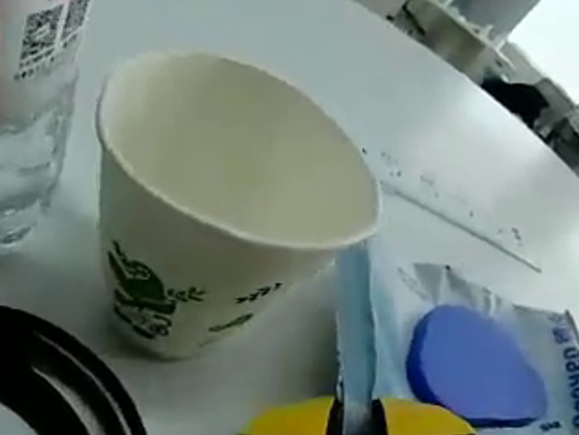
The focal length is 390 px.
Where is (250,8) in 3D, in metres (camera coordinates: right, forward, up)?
(-0.047, 0.376, 0.222)

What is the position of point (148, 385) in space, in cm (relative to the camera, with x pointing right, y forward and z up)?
(-4.8, 11.6, -5.5)

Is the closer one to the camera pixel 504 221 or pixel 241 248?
pixel 241 248

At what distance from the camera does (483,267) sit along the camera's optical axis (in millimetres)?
273

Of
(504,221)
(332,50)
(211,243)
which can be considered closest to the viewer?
(211,243)

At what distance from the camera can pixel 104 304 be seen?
0.127 metres

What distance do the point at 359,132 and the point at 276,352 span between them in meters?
0.209

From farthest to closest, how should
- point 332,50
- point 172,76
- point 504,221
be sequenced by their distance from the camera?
1. point 332,50
2. point 504,221
3. point 172,76

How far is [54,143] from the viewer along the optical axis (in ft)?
0.345

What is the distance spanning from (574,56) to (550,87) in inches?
38.44

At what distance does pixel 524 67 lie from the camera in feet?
10.191

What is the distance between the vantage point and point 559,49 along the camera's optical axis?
2787 mm

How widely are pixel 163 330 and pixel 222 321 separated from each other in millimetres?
19

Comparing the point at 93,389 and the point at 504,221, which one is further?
the point at 504,221

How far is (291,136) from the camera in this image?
0.377 feet

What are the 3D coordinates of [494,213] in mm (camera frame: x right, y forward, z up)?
(202, 351, 5)

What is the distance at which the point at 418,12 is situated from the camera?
4.008m

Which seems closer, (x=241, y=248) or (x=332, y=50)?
(x=241, y=248)

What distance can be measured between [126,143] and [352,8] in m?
0.661

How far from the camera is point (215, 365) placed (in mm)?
133

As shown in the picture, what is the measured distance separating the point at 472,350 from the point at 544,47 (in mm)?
4043

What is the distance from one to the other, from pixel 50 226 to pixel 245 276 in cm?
9.8

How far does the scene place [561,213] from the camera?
519 mm
